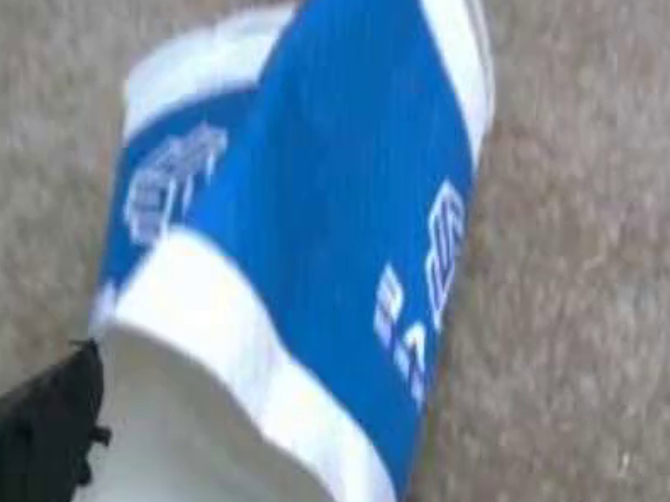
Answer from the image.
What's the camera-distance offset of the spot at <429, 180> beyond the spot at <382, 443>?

Around 34 millimeters, I think.

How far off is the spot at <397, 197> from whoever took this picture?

I'd say 194 millimeters.

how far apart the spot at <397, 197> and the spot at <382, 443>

It's about 46 millimeters.

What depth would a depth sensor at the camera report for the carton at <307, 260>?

The depth is 169 millimeters.

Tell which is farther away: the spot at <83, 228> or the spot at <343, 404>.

I think the spot at <83, 228>.

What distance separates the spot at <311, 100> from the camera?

The spot at <311, 100> sits about 178 millimeters away.

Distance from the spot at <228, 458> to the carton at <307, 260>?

My estimate is 34 millimeters.

